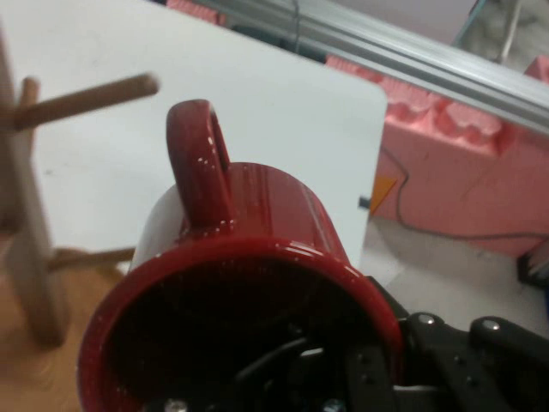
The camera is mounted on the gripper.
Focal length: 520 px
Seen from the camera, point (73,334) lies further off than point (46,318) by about 2.5 inches.
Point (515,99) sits 35.2 inches from the camera.
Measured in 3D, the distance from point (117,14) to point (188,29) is 3.5 inches.
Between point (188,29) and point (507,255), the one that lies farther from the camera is point (507,255).
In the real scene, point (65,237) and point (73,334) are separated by 4.0 inches, point to point.
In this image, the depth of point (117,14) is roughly 26.6 inches.
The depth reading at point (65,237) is 19.3 inches.
